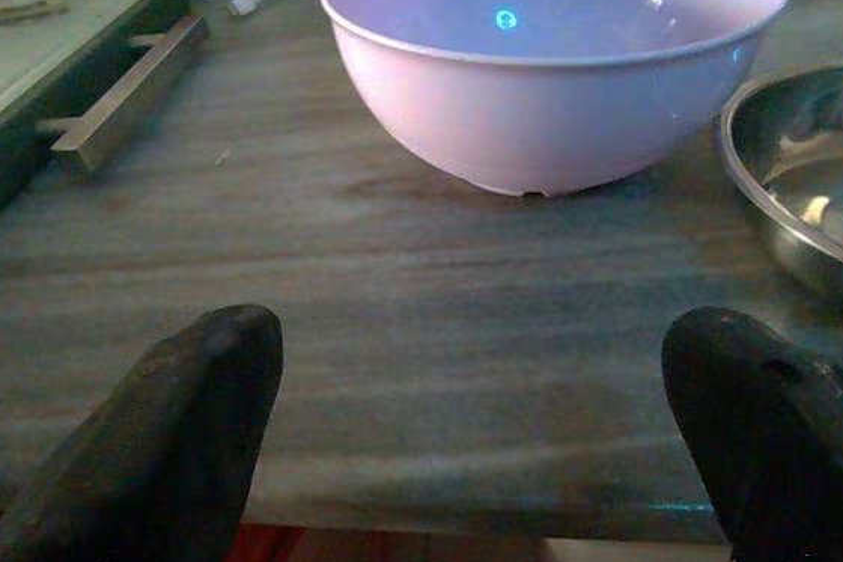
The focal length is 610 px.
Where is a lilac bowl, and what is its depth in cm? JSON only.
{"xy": [553, 65], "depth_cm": 14.1}
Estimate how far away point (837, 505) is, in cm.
6.1
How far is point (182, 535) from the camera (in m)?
0.066
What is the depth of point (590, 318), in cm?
17.2
